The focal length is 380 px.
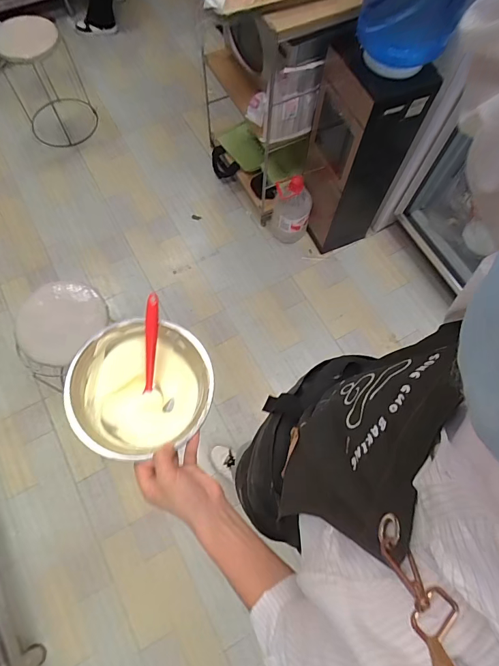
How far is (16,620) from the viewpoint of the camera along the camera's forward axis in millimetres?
1193

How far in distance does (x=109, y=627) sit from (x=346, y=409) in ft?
4.467

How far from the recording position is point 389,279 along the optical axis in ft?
5.509

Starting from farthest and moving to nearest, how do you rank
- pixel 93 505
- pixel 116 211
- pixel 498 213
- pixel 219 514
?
pixel 116 211 → pixel 93 505 → pixel 219 514 → pixel 498 213

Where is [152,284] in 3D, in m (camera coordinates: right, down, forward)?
(-0.436, -0.216, 1.727)

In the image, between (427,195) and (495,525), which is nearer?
(495,525)

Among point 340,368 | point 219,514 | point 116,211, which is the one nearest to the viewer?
point 219,514

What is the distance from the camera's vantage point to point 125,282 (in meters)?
1.730

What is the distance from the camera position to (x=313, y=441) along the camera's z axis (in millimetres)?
423

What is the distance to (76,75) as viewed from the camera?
1883 millimetres

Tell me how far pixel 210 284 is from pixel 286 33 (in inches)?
36.34

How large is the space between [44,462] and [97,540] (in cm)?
34.8

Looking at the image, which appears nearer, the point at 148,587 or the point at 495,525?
the point at 495,525

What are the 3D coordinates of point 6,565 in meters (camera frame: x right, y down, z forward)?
(-0.787, 0.751, 1.244)

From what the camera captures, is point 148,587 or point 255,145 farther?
point 255,145

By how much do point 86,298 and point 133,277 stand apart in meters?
0.525

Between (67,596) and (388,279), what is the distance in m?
1.692

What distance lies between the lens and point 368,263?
67.27 inches

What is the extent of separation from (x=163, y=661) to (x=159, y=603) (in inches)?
6.21

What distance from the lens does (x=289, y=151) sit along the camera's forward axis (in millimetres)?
1447

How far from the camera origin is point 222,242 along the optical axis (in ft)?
5.827

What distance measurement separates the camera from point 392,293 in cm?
166.6

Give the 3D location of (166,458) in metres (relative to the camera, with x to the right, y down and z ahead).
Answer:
(-0.103, 0.156, 0.477)
